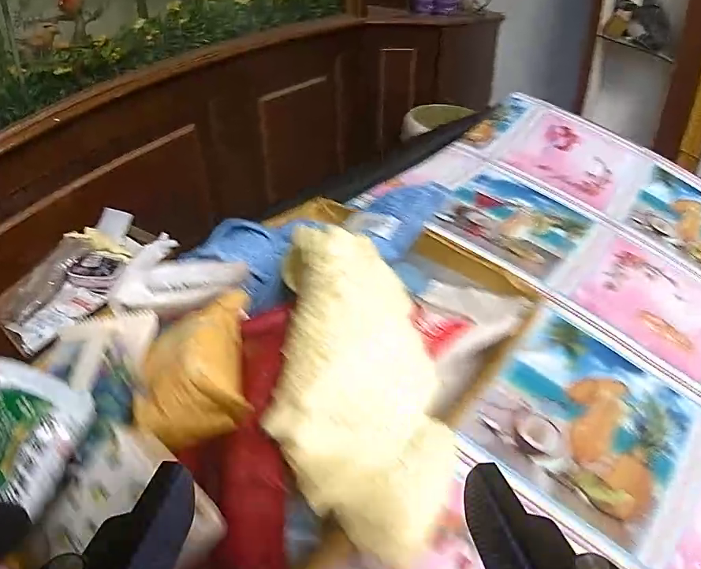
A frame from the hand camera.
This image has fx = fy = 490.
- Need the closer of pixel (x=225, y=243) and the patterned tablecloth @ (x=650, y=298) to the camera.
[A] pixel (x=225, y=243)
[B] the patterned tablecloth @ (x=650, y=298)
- A
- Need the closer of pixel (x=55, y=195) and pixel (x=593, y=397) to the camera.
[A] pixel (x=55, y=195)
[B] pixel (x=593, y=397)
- B
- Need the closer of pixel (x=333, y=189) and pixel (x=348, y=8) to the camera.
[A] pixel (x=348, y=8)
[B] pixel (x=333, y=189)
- B
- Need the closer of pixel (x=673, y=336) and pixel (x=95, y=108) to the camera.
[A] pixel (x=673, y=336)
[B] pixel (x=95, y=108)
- A
